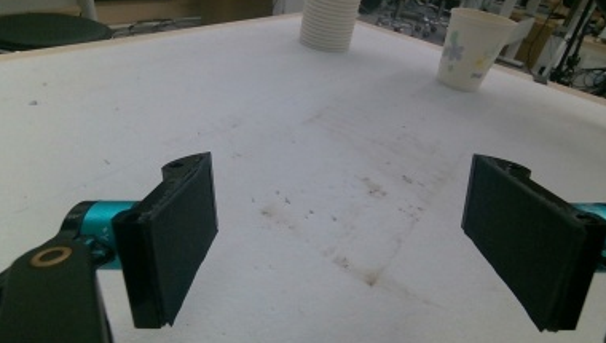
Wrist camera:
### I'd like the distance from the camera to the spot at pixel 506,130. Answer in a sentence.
The camera is 34.3 centimetres from the spot at pixel 506,130.

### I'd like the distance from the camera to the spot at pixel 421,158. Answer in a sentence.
The camera is 27.4 centimetres from the spot at pixel 421,158.

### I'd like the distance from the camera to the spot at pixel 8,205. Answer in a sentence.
The camera is 18.1 centimetres from the spot at pixel 8,205.

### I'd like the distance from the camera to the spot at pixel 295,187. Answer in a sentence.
The camera is 22.4 centimetres from the spot at pixel 295,187.

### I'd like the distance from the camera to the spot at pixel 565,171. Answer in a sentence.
The camera is 29.3 centimetres from the spot at pixel 565,171.

